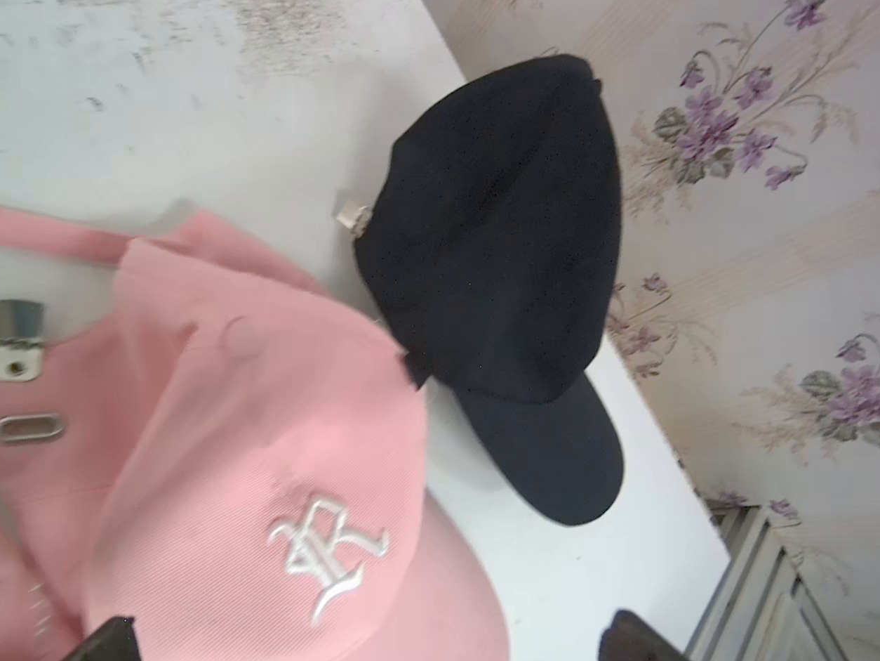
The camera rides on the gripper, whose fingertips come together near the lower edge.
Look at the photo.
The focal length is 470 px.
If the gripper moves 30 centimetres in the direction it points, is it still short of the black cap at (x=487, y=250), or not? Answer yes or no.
no
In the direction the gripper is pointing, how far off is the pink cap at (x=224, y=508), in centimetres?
That'd be 8.3 centimetres.
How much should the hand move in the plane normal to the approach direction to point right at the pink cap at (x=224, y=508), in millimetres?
Aligning the claw with the pink cap at (x=224, y=508) in the gripper frame takes 60 millimetres to the left and 44 millimetres down.
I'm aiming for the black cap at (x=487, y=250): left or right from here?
Hmm, right.
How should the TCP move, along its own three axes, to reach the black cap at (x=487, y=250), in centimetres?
It's 6.2 centimetres to the right, 2.6 centimetres up and 19.6 centimetres forward.
